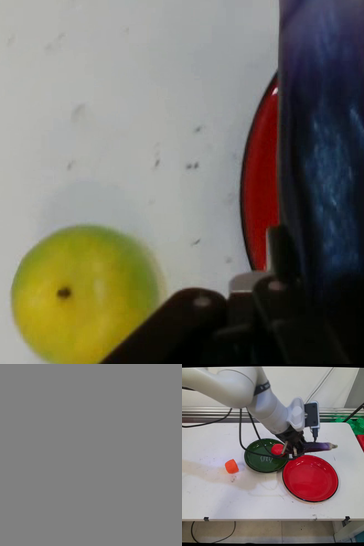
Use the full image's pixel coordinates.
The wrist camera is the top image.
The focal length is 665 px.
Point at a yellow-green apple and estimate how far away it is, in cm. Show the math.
Pixel: (84, 293)
Endpoints: (26, 342), (135, 241)
Span in pixels = sqrt((135 - 26)**2 + (342 - 241)**2) = 149 px
True span ~ 8.1 cm
Depth = focal length * true span / span in pixels = 665 * 8.1 / 149 = 36.2 cm
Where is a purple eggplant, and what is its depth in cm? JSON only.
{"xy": [330, 117], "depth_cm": 15.4}
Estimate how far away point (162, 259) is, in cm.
42.0
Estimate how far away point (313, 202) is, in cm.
15.4
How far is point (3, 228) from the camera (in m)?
0.474
